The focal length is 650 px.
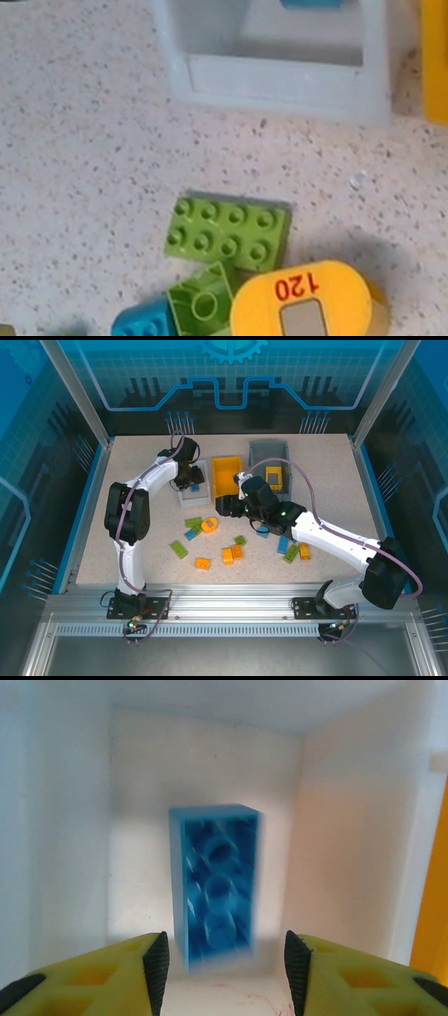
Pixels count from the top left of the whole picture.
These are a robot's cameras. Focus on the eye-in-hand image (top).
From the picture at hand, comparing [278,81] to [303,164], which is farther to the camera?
[303,164]

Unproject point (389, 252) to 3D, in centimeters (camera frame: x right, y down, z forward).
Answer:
(7.5, 3.8, 30.0)

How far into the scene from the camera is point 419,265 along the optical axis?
0.292 metres

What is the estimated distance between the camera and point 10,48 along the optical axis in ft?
1.548

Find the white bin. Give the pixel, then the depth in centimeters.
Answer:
[270,68], 30.7 centimeters

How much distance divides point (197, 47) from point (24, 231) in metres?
0.163

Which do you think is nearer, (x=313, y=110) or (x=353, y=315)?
(x=353, y=315)

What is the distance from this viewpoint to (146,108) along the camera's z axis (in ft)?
1.290

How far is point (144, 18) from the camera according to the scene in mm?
420

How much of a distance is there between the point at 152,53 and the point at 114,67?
2.9cm

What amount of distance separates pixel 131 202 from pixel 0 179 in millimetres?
109

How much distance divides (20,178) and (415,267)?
0.255 metres

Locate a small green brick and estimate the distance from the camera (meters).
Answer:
(200, 305), 0.312 meters

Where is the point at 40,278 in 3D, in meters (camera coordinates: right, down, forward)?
(-0.108, 0.064, 0.386)

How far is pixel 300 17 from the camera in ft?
1.186

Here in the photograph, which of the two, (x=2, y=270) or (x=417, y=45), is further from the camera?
(x=2, y=270)

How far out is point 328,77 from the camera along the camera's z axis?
0.956ft

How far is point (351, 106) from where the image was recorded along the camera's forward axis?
0.958 ft

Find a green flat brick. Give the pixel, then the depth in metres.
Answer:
(228, 229), 0.330 metres

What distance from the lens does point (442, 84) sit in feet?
0.880
